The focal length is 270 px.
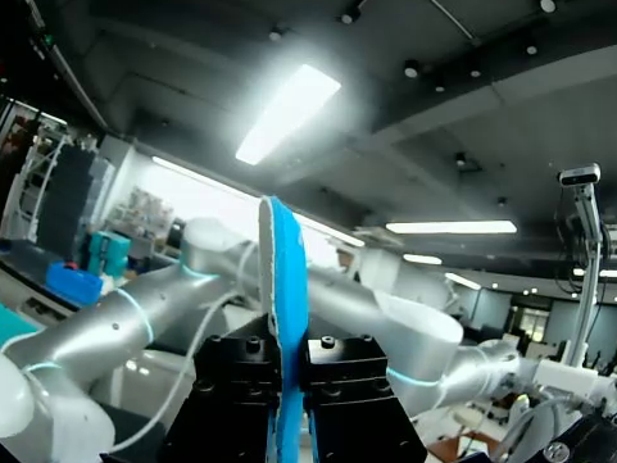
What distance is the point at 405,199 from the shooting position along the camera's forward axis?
4.468m

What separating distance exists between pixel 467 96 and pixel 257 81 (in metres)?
2.230

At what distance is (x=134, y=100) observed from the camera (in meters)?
3.832

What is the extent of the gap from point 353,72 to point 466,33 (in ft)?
3.869

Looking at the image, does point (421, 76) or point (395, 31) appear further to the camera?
point (421, 76)

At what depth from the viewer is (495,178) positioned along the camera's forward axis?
2935mm

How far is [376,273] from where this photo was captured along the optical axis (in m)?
5.774

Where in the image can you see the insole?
[282,325]

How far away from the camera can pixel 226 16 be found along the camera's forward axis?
1.883 metres

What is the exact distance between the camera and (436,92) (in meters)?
1.852

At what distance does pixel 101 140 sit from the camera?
4.273m

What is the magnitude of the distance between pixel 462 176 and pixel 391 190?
1.323 metres

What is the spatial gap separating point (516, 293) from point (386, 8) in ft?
21.672

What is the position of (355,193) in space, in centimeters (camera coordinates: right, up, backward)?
(89.8, 71.6, -502.5)

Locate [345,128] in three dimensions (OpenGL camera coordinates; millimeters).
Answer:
(470, 1250, -3144)

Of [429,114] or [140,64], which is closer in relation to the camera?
[429,114]

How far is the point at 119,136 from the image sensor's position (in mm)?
4439

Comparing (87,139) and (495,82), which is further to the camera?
(87,139)
